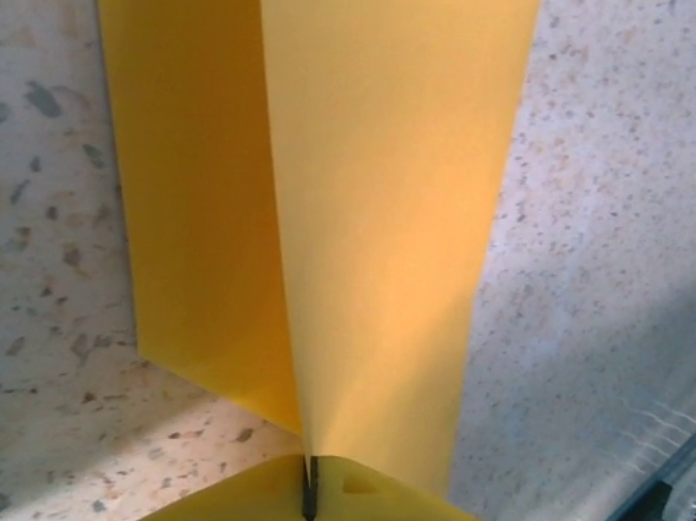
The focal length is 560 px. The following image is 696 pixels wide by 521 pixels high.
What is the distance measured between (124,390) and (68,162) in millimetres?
39

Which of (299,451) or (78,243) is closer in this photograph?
(78,243)

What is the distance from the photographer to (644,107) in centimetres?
19.7

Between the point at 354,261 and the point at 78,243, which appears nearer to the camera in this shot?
the point at 78,243

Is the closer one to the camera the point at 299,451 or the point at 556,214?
the point at 299,451

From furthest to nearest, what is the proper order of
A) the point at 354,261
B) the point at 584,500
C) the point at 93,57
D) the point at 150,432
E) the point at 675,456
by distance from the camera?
1. the point at 675,456
2. the point at 584,500
3. the point at 354,261
4. the point at 150,432
5. the point at 93,57

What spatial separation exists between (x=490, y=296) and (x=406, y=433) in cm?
4.6

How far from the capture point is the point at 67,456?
87mm

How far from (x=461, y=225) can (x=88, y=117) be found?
0.094m

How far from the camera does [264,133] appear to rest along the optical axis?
0.091 meters

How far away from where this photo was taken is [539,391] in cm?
21.8

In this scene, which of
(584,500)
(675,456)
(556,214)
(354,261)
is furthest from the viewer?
(675,456)

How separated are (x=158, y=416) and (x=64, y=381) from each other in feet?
0.065

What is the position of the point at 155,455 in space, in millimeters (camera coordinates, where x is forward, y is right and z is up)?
(100, -35, -36)

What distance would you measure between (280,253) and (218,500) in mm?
44

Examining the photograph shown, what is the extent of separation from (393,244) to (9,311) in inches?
3.04

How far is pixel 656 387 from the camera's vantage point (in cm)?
34.1

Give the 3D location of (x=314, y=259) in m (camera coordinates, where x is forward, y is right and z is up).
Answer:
(0.109, -0.007, 0.000)

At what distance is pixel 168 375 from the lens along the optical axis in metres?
0.096

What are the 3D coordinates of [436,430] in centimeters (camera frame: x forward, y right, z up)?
(17.0, 2.7, -5.1)

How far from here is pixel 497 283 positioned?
16.6 cm

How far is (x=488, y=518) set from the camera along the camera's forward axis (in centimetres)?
22.8

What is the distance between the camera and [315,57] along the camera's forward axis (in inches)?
3.75
